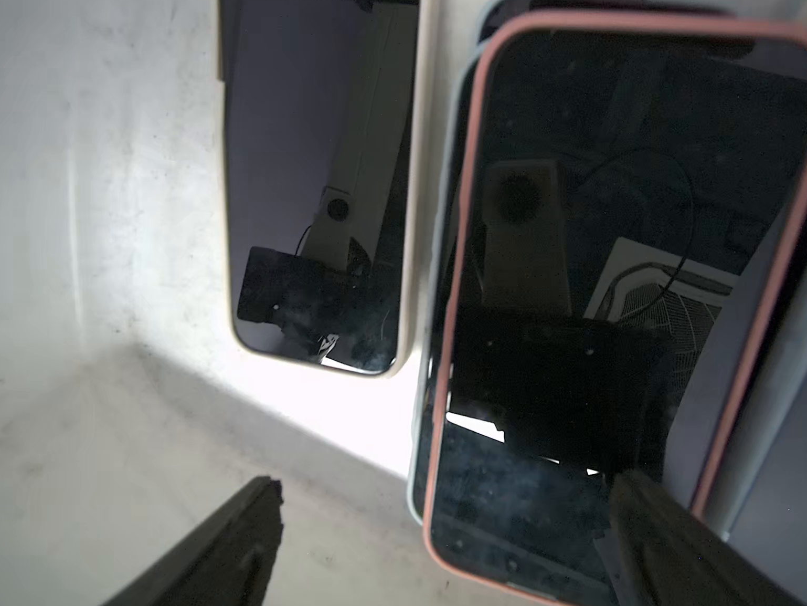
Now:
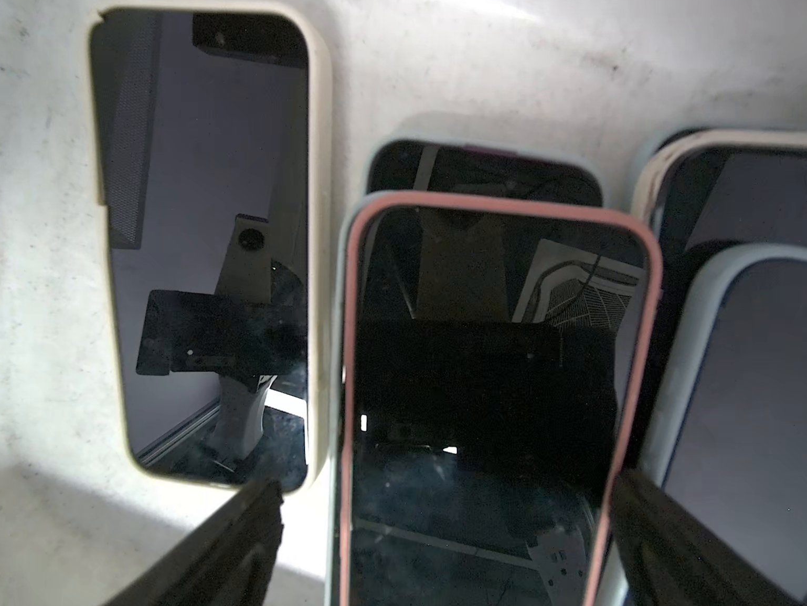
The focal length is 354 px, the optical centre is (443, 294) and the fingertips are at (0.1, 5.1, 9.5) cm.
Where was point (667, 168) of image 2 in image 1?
out of view
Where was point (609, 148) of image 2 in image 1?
out of view
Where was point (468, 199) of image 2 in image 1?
[605, 18]
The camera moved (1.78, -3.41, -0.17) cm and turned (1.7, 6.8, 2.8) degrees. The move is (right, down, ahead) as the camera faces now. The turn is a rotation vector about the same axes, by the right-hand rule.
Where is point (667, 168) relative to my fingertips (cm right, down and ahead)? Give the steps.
In image 1: out of view, so can't triangulate
Depth ≈ 9.4 cm
Right of the camera ≈ 6.0 cm
Down from the camera ≈ -3.1 cm
From the fingertips = (right, down, depth) - fingertips = (6.0, -3.1, 9.4) - (0.1, 5.1, 9.5) = (5.9, -8.2, -0.1) cm
Is that point where the fingertips would close? no
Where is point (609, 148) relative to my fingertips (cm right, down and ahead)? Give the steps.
In image 1: out of view, so can't triangulate
Depth ≈ 10.9 cm
Right of the camera ≈ 5.1 cm
Down from the camera ≈ -4.2 cm
From the fingertips = (right, down, depth) - fingertips = (5.1, -4.2, 10.9) - (0.1, 5.1, 9.5) = (5.0, -9.3, 1.4) cm
Is that point where the fingertips would close? no
